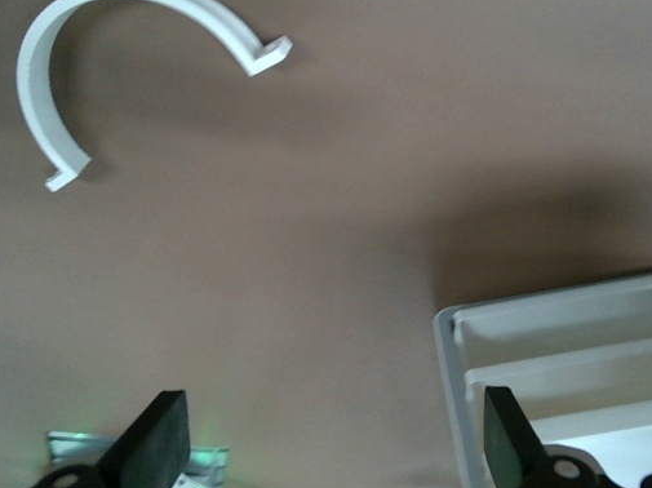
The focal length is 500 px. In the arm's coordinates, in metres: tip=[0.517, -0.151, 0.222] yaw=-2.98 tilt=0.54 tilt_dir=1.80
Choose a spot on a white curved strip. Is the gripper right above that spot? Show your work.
White curved strip: pixel (256, 57)
Spot straight below the gripper: (340, 107)
Offset right in the picture: about -0.051 m
Offset up in the picture: about 0.043 m
Picture right, in the arm's axes = (cos(yaw), sin(yaw)) = (cos(-2.98), sin(-2.98)) = (-0.987, -0.161)
Picture up, in the arm's axes = (-sin(yaw), cos(yaw)) = (0.161, -0.987)
Move = offset right * picture right + offset up * picture up = -0.051 * (-0.987, -0.161) + 0.043 * (0.161, -0.987) = (0.057, -0.034) m
New position = tip + move = (0.517, -0.151) + (0.057, -0.034) = (0.574, -0.185) m
Length of the move = sqrt(0.057^2 + (-0.034)^2) = 0.066 m
Lined up (within 0.02 m)? 0.066 >= 0.02, so no
